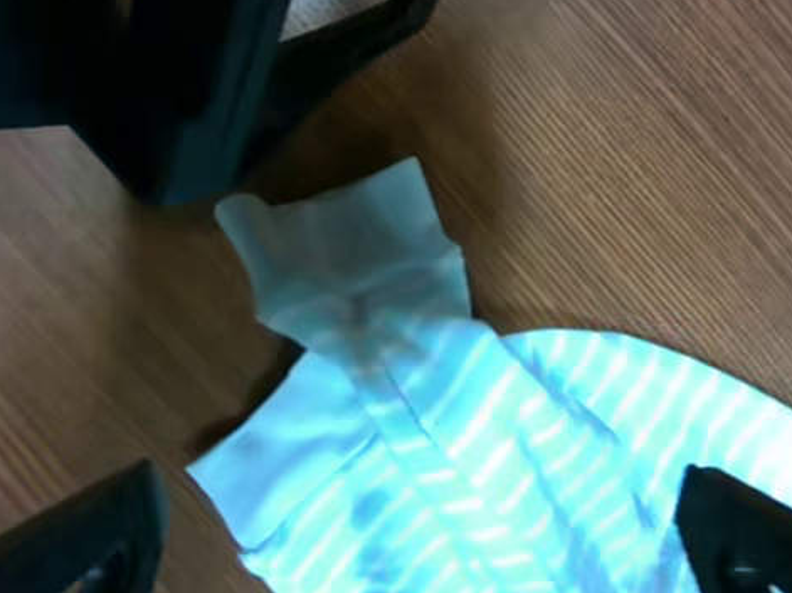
Q1. To get my fingers lined up with the striped fabric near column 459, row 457, which way and how far do I move sideways?
A1. Right by 7mm

Q2. What is the projected distance from the fingertips to the striped fabric along the approach direction?
A2. Approx. 48mm

